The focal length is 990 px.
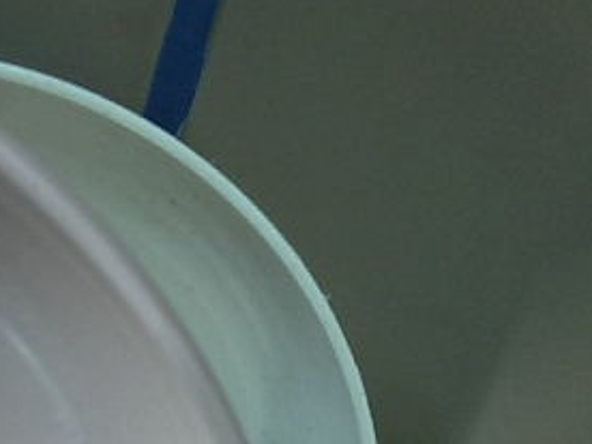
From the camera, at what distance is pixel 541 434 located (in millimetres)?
246

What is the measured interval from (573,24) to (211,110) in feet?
0.261

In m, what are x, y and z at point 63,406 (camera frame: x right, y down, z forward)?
(-0.046, 0.037, 0.193)

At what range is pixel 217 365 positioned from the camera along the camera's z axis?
0.225 meters

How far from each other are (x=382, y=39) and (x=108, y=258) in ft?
0.253

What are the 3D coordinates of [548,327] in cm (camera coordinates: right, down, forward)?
(5.9, 2.5, 23.9)

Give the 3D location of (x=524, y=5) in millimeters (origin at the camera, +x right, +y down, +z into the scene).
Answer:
(48, -46, 221)

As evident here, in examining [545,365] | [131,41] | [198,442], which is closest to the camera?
[198,442]

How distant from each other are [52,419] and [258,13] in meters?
0.097

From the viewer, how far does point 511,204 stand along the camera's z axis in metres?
0.232

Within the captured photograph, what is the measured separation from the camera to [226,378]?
22.7cm

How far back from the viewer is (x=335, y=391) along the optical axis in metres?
0.214

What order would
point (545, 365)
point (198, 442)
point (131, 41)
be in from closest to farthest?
1. point (198, 442)
2. point (131, 41)
3. point (545, 365)

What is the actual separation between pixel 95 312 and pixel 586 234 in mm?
114

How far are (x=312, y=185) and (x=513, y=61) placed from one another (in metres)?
0.051

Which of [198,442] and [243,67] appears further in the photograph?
[243,67]

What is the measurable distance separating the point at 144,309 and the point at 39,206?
0.101 ft

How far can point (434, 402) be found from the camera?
0.242 meters

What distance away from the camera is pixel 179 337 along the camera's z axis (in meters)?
0.206

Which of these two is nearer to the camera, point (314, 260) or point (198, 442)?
point (198, 442)

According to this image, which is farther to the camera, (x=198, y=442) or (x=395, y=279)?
(x=395, y=279)

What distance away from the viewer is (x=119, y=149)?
0.201 meters

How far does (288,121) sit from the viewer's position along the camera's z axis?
22.5cm
